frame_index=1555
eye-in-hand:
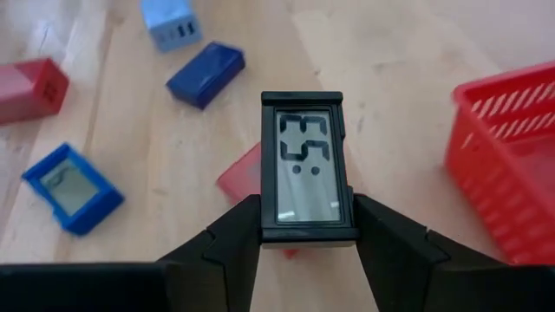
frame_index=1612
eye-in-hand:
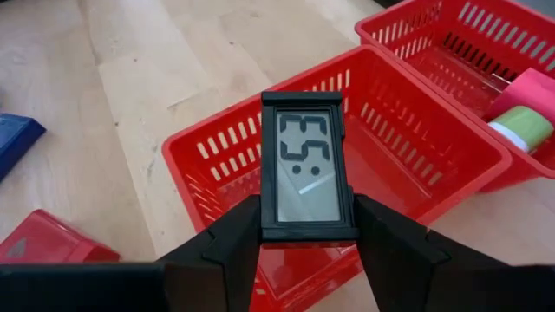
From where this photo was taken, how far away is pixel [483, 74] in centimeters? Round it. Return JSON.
{"estimate_cm": 23}
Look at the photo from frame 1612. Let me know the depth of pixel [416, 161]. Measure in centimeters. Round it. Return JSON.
{"estimate_cm": 19}
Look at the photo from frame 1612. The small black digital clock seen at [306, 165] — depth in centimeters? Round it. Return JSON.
{"estimate_cm": 11}
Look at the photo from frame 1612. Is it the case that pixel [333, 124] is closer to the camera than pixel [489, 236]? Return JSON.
{"estimate": true}
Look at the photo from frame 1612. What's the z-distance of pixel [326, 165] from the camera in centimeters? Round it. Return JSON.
{"estimate_cm": 11}
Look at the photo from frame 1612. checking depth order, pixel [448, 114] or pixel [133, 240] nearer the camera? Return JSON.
{"estimate": "pixel [448, 114]"}
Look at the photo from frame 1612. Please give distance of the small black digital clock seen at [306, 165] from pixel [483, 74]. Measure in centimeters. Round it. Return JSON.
{"estimate_cm": 22}
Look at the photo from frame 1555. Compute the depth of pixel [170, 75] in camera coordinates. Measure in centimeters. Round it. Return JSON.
{"estimate_cm": 25}
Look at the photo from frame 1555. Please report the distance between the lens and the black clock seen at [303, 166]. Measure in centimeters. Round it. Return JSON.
{"estimate_cm": 11}
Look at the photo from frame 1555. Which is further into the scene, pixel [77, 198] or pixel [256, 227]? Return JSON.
{"estimate": "pixel [77, 198]"}
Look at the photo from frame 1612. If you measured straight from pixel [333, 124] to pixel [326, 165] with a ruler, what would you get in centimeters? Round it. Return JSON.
{"estimate_cm": 2}
